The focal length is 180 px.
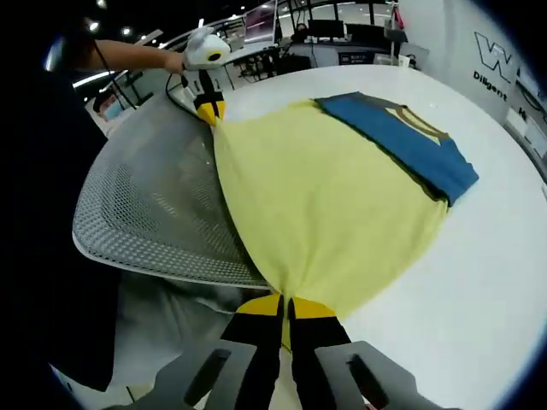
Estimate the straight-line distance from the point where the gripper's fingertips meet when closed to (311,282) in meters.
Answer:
0.028

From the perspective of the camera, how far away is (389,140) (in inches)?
9.47

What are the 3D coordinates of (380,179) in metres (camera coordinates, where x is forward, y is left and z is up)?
(0.206, -0.125, 0.044)

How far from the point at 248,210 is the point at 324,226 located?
7.9 cm

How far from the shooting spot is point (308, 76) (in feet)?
1.623

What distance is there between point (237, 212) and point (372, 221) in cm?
14.1

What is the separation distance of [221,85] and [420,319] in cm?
46.2

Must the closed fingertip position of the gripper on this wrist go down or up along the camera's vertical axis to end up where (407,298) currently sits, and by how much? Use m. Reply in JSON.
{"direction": "down", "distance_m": 0.026}

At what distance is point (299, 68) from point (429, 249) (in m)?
2.875

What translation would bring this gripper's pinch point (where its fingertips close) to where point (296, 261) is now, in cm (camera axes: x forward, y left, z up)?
(1.4, 0.1, 1.7)

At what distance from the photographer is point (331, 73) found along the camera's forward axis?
494 millimetres

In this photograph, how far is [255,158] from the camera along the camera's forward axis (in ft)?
0.832

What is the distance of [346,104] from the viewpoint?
12.35 inches

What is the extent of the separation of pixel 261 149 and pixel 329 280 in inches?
8.53

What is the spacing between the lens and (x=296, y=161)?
24.6cm

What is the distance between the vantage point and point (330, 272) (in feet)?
0.510

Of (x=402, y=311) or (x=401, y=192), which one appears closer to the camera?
(x=402, y=311)

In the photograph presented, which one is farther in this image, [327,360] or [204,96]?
[204,96]

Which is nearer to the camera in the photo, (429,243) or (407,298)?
(407,298)

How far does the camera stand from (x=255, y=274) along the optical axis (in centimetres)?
17.6

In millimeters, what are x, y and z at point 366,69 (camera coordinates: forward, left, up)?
(526, -352, 616)

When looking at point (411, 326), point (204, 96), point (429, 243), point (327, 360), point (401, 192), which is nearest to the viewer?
point (327, 360)

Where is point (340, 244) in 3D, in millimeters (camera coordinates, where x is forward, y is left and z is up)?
(169, -56, -30)

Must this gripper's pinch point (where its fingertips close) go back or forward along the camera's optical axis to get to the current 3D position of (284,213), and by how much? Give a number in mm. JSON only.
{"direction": "forward", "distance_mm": 52}

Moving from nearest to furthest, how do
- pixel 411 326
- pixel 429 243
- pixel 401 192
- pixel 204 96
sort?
pixel 411 326 < pixel 429 243 < pixel 401 192 < pixel 204 96

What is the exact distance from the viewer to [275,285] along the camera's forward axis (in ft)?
0.415

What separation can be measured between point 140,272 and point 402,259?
0.710 feet
